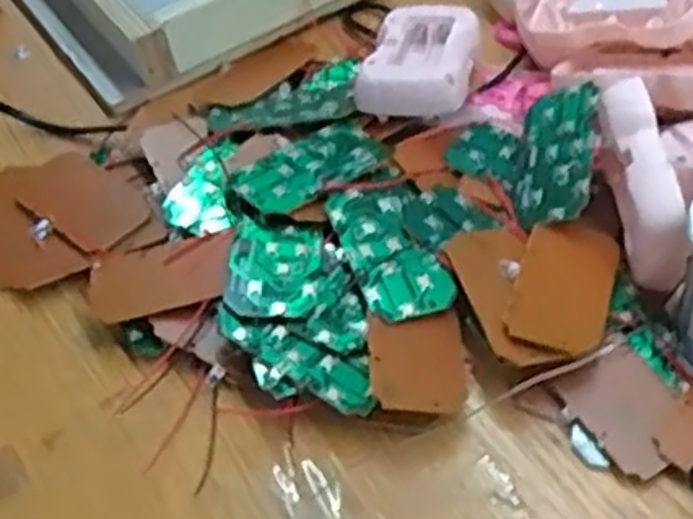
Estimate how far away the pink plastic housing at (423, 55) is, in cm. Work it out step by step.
Endpoints: (359, 67), (474, 66)
Physical size ≈ 5.7 cm
Size in pixels = √((474 − 359)² + (67 − 66)²) = 115 px
Focal length ≈ 940 px
Depth = focal length × physical size ÷ size in pixels = 940 × 5.7 ÷ 115 = 46.6 cm
